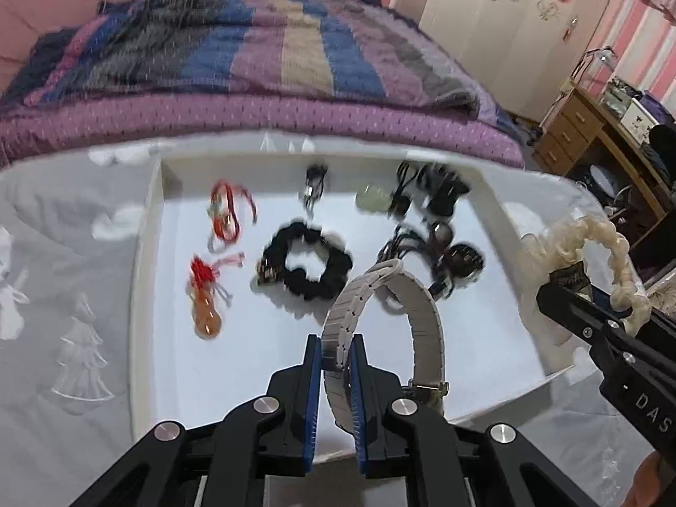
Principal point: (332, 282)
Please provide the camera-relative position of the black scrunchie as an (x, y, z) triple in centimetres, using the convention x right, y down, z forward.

(-4.3, 0.2, 22.3)

